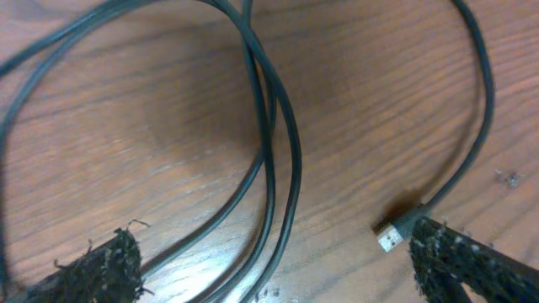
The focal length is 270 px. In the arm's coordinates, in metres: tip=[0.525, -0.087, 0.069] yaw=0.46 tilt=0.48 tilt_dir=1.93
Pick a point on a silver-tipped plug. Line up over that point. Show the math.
Silver-tipped plug: pixel (390, 237)
Where the gripper would land: (261, 214)
Gap right in the picture ≈ 0.076 m
Gap up in the picture ≈ -0.013 m
Picture right, in the arm's axes = (cos(yaw), sin(yaw)) = (cos(0.46), sin(0.46)) = (0.896, 0.444)
Picture up, in the arm's axes = (-sin(yaw), cos(yaw)) = (-0.444, 0.896)
Move = gap right · picture right + gap up · picture up = 0.076 · (0.896, 0.444) + (-0.013) · (-0.444, 0.896) = (0.074, 0.022) m
New position = tip + move = (0.525, -0.087) + (0.074, 0.022) = (0.599, -0.065) m
Length of the move = √(0.074² + 0.022²) = 0.077 m
Already lined up (within 0.02 m)? 0.077 ≥ 0.02, so no
